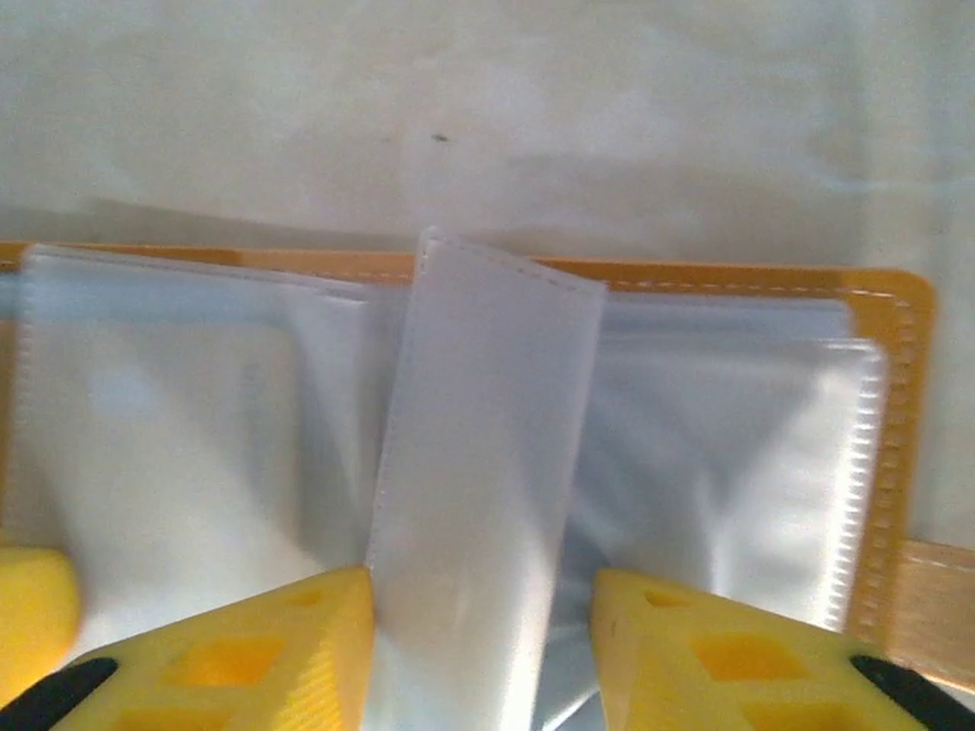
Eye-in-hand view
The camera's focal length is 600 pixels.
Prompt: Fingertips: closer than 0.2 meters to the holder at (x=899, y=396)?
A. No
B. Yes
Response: B

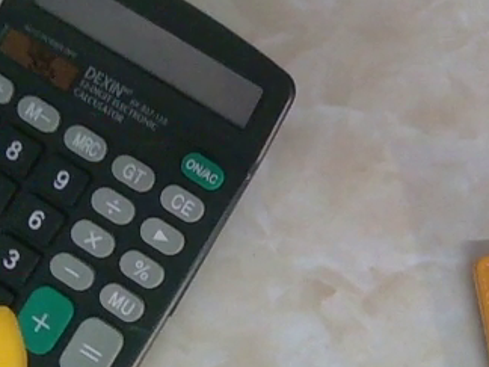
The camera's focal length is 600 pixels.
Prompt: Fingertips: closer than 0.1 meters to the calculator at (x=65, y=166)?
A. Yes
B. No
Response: B

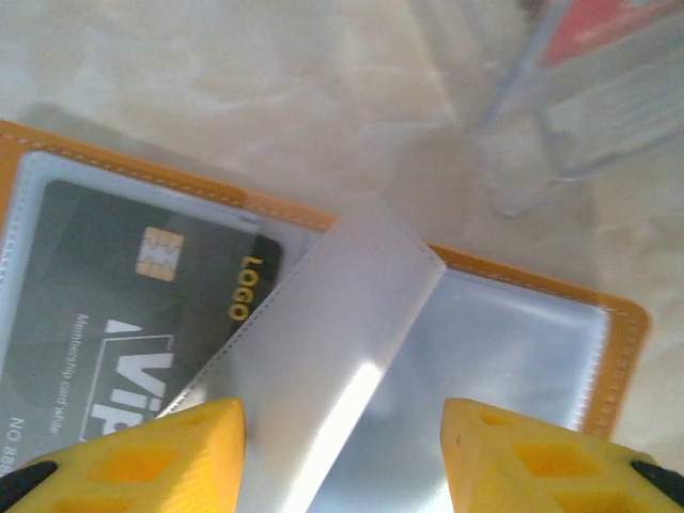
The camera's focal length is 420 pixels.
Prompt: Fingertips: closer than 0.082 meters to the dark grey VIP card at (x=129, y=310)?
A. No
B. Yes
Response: B

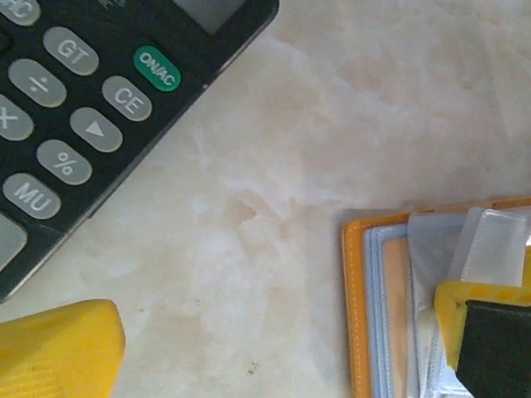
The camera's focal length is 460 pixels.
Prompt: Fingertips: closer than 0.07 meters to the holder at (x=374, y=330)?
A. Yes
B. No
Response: B

